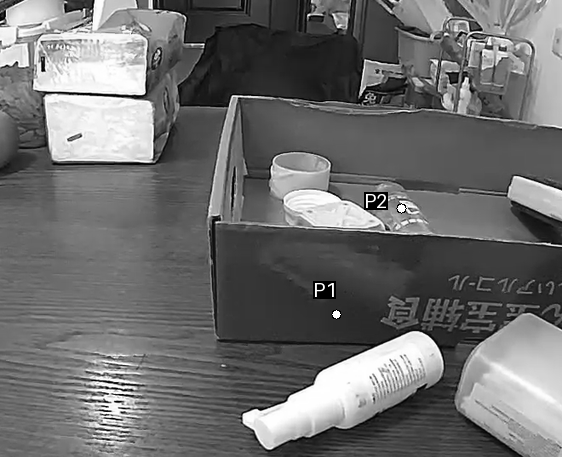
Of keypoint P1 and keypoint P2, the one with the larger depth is keypoint P2.
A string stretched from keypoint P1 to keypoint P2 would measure 12.1cm.
